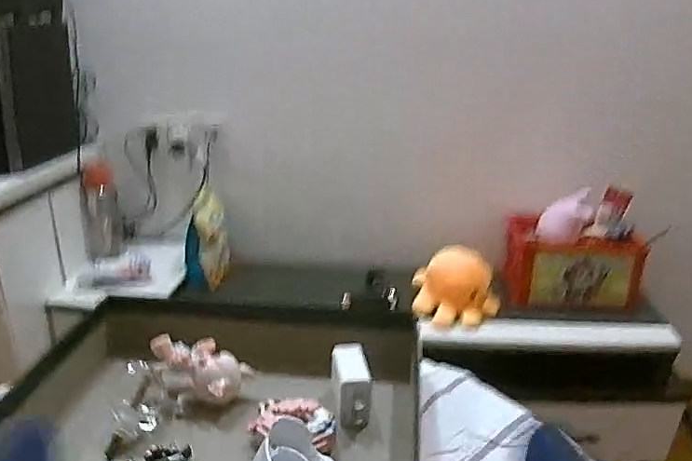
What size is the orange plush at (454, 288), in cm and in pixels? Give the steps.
Physical span ≈ 15.8 cm
Opposite edges: (453, 246), (455, 319)
Span in the image = √((455 - 453)² + (319 - 246)²) = 73 px
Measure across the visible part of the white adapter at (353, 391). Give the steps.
Physical span ≈ 6.6 cm
Opposite edges: (347, 344), (358, 430)
Span in the image = √((358 - 347)² + (430 - 344)²) = 87 px
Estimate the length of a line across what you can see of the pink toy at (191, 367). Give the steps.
Physical span ≈ 7.0 cm
Opposite edges: (155, 358), (242, 380)
Span in the image = √((242 - 155)² + (380 - 358)²) = 90 px
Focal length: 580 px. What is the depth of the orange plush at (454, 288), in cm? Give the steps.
Distance = focal length · physical span / span in the image = 580 · 15.8 / 73 = 125.5 cm
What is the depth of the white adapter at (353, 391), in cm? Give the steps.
Distance = focal length · physical span / span in the image = 580 · 6.6 / 87 = 44.0 cm
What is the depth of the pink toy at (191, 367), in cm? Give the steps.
Distance = focal length · physical span / span in the image = 580 · 7.0 / 90 = 45.1 cm
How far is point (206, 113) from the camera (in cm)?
144.9
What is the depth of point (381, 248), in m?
1.483
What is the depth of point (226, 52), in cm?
138.3
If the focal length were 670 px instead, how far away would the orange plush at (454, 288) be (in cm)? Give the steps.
Distance = focal length · physical span / span in the image = 670 · 15.8 / 73 = 145.0 cm
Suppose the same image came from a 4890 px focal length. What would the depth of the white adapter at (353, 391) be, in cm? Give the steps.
Distance = focal length · physical span / span in the image = 4890 · 6.6 / 87 = 371.0 cm
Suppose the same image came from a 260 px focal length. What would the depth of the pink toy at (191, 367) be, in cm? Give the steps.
Distance = focal length · physical span / span in the image = 260 · 7.0 / 90 = 20.2 cm
